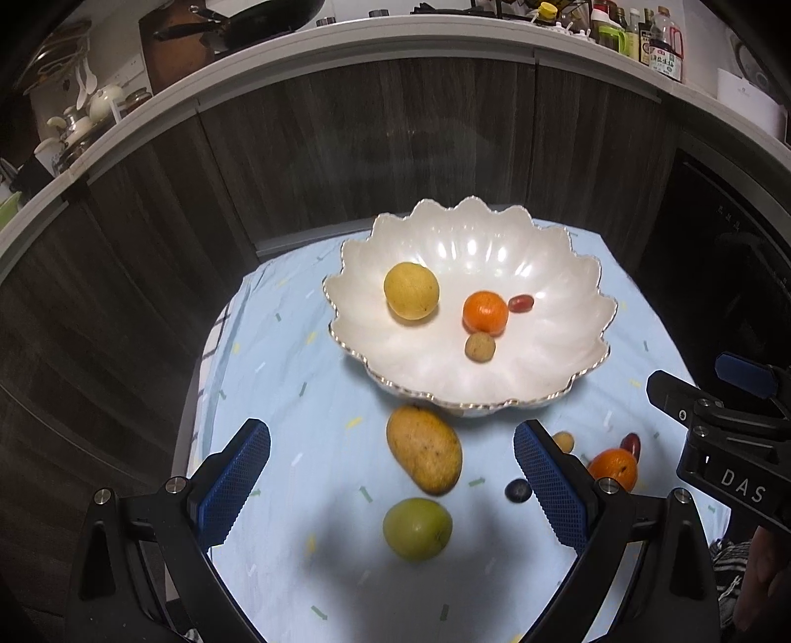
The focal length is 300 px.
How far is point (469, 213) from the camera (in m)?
0.352
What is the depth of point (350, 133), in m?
0.422
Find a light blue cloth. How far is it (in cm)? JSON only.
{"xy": [306, 554], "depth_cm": 18.5}
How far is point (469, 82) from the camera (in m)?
0.355
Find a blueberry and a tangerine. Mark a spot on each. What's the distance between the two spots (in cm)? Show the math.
Blueberry: at (517, 489), depth ≈ 19.7 cm
Tangerine: at (484, 313), depth ≈ 27.5 cm
Gap in the image plane ≈ 13.9 cm
Depth gap = 27.5 - 19.7 = 7.8 cm
Straight-line distance = √(gap in the image plane² + depth gap²) = √(13.9² + 7.8²) = 15.9 cm
